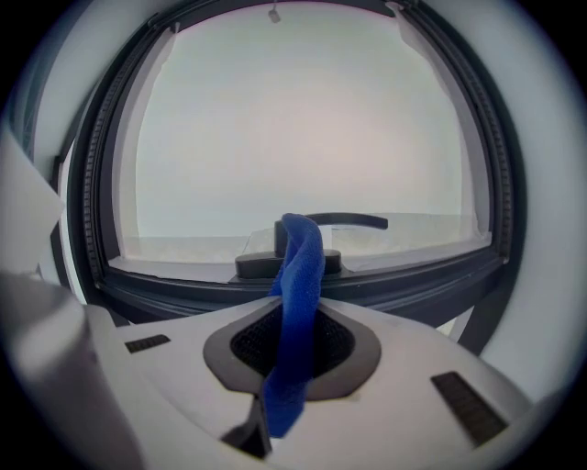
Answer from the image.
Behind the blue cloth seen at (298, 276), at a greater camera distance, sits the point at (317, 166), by eight centimetres.
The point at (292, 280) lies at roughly nine centimetres from the camera.
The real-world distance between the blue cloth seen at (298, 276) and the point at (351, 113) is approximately twenty-one centimetres.
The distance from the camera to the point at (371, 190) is sixteen centimetres.
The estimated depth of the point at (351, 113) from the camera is fifteen centimetres.
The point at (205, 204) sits seventeen centimetres from the camera.
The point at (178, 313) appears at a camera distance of eleven centimetres.
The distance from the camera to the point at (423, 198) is sixteen centimetres.
